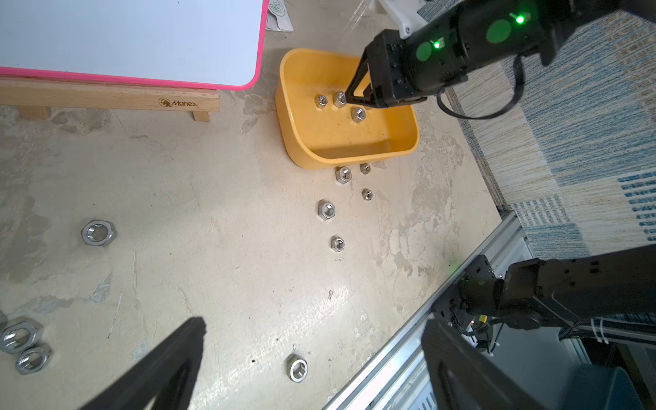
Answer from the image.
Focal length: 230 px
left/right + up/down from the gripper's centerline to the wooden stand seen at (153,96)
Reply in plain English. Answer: Before approaching the wooden stand, the arm must first move 0.165 m to the left and 0.070 m up.
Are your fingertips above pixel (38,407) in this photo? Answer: Yes.
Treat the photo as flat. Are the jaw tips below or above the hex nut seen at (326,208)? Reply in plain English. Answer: The jaw tips appear below the hex nut seen at (326,208) in the photo.
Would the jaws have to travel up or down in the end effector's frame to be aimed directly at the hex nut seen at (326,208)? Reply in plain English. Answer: For pointing at the hex nut seen at (326,208), the required vertical shift in the gripper frame is down.
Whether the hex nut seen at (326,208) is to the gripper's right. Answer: Yes.
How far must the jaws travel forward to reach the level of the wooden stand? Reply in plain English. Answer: Along where the gripper points, the separation between its tips and the wooden stand is 0.189 m.
